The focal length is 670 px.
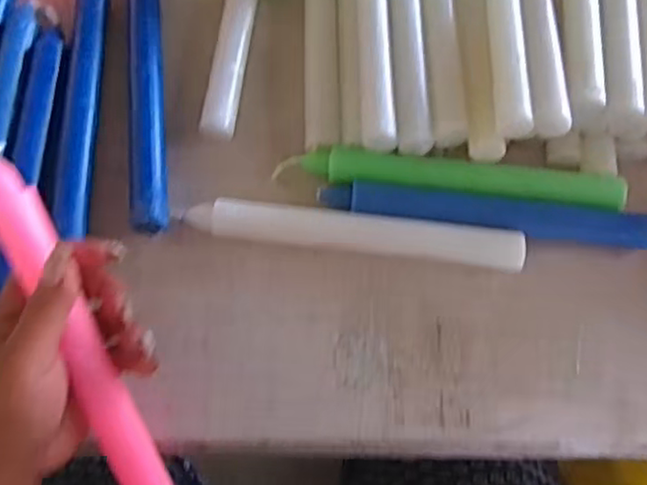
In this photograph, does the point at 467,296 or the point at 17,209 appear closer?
the point at 17,209

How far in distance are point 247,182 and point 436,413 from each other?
183mm

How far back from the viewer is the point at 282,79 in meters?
0.46

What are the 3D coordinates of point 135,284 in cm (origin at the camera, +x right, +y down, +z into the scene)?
(-11.2, 2.5, 39.9)

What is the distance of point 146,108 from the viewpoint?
430 millimetres

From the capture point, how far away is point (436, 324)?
1.315 ft

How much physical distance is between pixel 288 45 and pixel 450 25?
0.11 meters

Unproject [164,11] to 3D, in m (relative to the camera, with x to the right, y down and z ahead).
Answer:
(-0.111, -0.161, 0.465)

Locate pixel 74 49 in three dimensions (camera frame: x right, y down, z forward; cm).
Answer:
(-16.6, -12.9, 44.4)

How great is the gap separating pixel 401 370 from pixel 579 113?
18.9 cm

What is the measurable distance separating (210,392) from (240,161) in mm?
147

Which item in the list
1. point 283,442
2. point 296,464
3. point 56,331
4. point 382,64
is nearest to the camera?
point 56,331

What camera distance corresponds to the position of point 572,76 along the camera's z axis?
41.0 cm

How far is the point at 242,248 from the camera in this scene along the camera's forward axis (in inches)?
16.09

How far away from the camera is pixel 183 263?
408 mm

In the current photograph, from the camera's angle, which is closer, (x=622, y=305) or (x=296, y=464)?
(x=622, y=305)

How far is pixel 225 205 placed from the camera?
1.321 feet

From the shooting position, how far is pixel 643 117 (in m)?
0.40

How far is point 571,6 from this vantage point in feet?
1.43

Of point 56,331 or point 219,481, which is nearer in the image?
point 56,331

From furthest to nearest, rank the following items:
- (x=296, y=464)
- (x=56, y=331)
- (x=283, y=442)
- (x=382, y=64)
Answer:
(x=296, y=464)
(x=382, y=64)
(x=283, y=442)
(x=56, y=331)

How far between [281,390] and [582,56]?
0.909ft

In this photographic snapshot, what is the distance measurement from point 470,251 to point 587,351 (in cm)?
9.1
